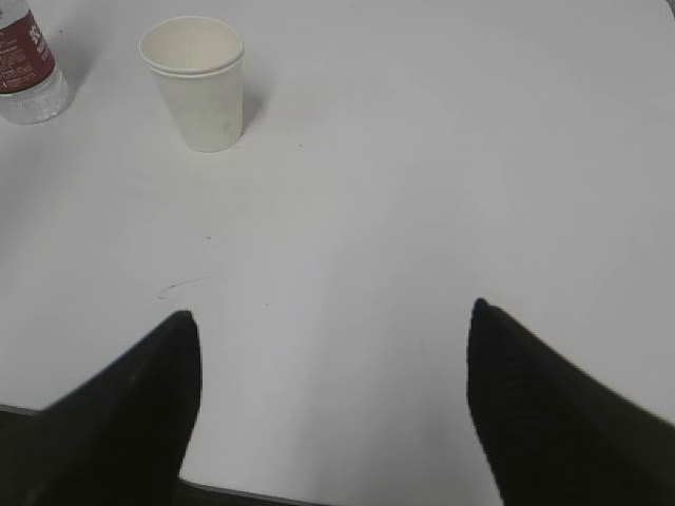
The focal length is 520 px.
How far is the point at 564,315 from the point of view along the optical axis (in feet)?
1.211

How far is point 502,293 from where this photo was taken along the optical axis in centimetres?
37.8

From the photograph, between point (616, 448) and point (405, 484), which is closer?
point (616, 448)

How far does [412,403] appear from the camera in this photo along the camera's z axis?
330 millimetres

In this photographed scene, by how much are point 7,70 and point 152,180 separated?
0.455 ft

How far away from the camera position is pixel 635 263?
39.7cm

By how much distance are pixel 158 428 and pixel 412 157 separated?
15.28 inches

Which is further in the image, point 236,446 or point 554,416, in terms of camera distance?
point 236,446

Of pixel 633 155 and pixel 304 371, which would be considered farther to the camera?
pixel 633 155

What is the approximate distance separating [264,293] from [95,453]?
30.4cm

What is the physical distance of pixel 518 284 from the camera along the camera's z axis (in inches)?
15.09

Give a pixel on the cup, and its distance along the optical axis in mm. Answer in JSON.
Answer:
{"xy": [199, 85], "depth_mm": 377}

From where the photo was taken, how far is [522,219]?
0.418m

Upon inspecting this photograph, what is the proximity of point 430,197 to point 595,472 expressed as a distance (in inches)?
14.51

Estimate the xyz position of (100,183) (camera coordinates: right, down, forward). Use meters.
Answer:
(-0.197, -0.041, 0.428)

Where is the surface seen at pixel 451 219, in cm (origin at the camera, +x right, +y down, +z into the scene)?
(9.0, -1.1, 41.6)

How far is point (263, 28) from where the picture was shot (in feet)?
1.837

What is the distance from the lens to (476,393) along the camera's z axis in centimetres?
11.5
